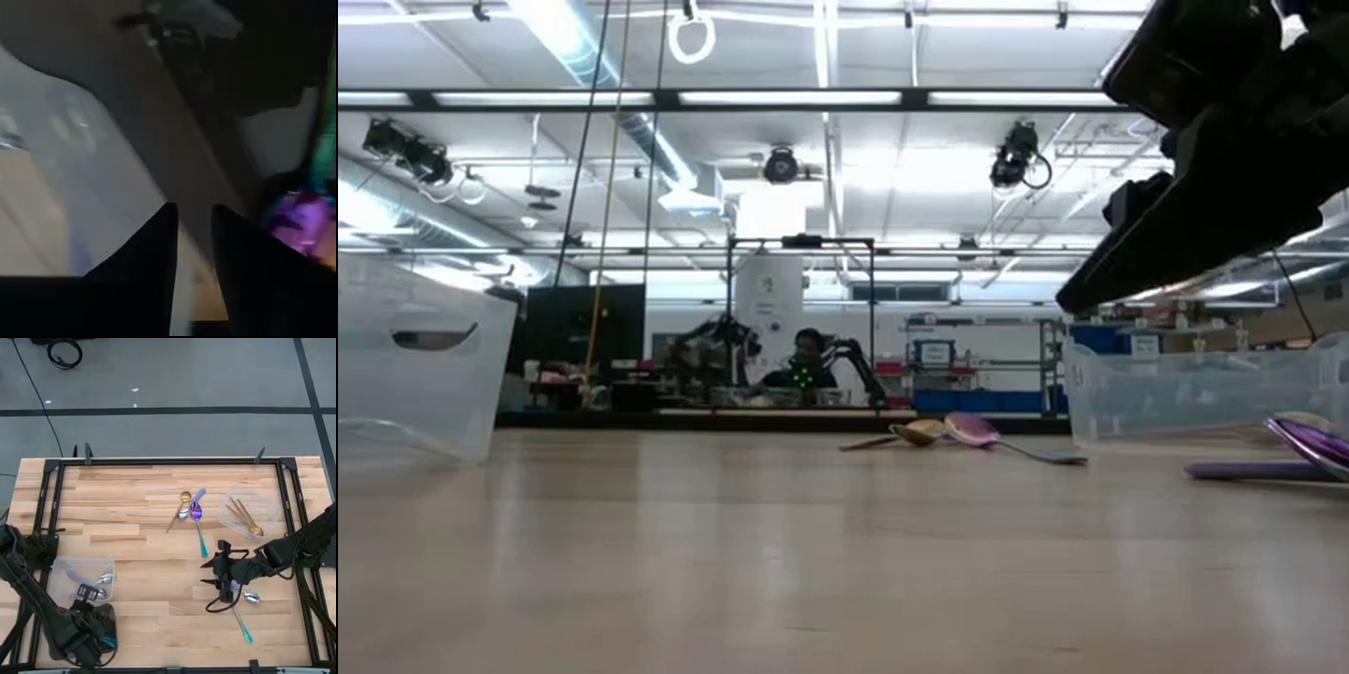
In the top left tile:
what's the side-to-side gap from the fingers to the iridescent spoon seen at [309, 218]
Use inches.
Best guess: 2.4 inches right.
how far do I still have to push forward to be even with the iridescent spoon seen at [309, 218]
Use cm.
Roughly 4.2 centimetres ahead of the tips.
